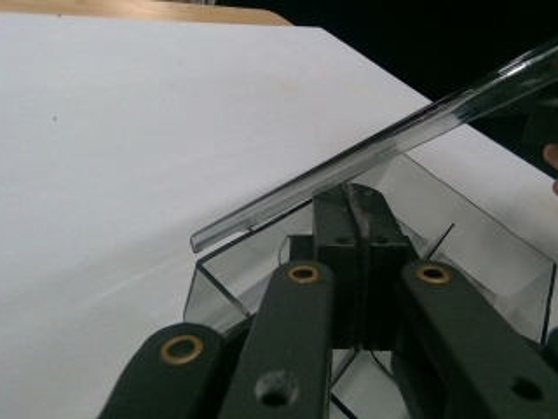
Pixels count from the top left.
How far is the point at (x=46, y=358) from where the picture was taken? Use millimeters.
138 mm.
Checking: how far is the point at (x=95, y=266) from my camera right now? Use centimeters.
17.1 cm.
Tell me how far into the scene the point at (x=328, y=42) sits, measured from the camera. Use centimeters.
56.6 cm.
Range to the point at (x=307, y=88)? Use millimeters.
406 mm.
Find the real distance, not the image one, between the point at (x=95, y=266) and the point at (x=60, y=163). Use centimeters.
7.1 cm.
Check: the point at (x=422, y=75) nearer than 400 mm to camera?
No.
